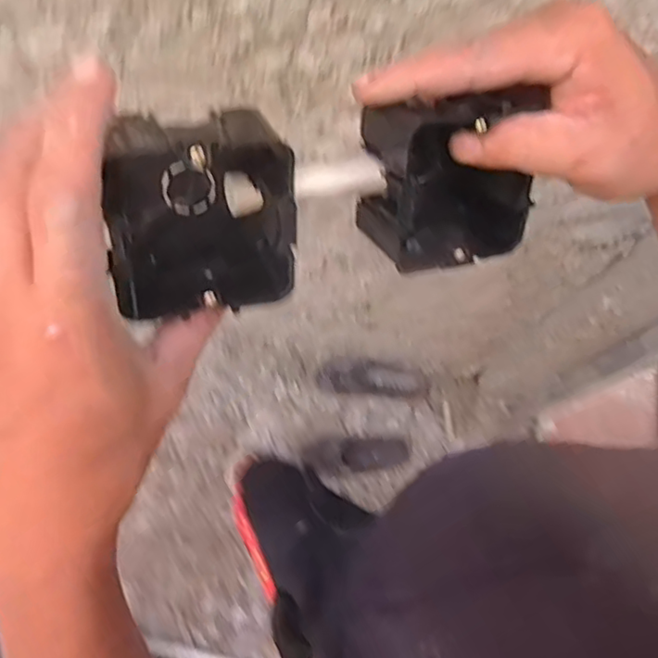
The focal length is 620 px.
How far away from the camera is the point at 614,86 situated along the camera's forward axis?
24.6cm

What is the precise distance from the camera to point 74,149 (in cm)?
18.8

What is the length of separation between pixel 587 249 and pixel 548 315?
0.730ft

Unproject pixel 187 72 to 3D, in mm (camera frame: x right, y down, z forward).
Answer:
(-127, -231, 556)

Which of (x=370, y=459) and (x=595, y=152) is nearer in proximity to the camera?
(x=595, y=152)

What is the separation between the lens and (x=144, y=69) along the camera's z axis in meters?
0.560

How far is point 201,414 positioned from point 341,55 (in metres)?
1.106

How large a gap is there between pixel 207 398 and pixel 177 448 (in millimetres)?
135

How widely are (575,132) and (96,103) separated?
182 mm

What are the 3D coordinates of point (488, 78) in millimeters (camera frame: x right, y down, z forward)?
(64, -101, 248)

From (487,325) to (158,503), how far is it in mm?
868

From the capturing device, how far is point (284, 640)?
61.8 cm

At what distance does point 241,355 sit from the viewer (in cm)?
149.3

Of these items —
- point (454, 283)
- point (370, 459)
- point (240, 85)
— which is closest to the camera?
point (240, 85)

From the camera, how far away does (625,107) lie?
0.810ft

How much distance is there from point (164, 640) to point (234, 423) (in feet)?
1.624

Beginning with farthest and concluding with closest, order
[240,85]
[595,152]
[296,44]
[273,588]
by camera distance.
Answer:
[273,588], [240,85], [296,44], [595,152]

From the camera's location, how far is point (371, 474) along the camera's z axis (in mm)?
1422

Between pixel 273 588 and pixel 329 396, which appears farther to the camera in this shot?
pixel 329 396

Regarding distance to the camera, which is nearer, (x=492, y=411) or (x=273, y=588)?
(x=273, y=588)

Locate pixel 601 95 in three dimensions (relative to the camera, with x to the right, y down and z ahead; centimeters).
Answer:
(11.0, -9.4, 24.9)

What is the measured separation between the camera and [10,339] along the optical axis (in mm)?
205

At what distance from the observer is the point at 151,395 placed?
24.1 centimetres
